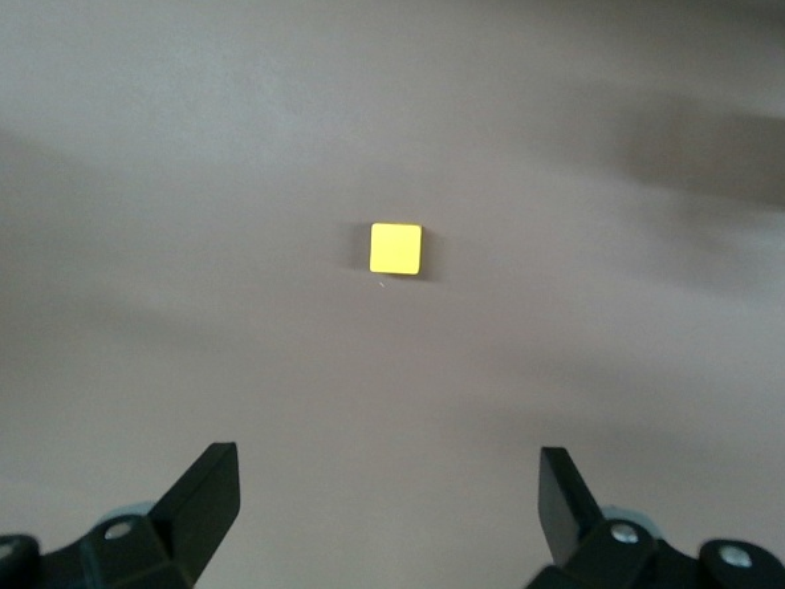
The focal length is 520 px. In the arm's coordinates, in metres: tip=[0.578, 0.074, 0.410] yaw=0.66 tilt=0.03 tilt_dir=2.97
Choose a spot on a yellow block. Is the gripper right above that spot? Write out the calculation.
Yellow block: at (395, 243)
Where the gripper would land: (423, 293)
Offset right in the image ≈ -0.025 m
Offset up in the image ≈ 0.057 m
Image right, in the arm's axes = (cos(yaw), sin(yaw)) = (cos(0.66), sin(0.66)) = (0.790, 0.613)
Image up, in the arm's axes = (-sin(yaw), cos(yaw)) = (-0.613, 0.790)
Move = offset right * image right + offset up * image up = -0.025 * (0.790, 0.613) + 0.057 * (-0.613, 0.790) = (-0.055, 0.030) m
Goal = tip + move = (0.578, 0.074) + (-0.055, 0.030) = (0.523, 0.104) m
Distance to move = sqrt((-0.055)^2 + 0.030^2) = 0.063 m
Lined up (within 0.02 m)? 0.063 >= 0.02, so no
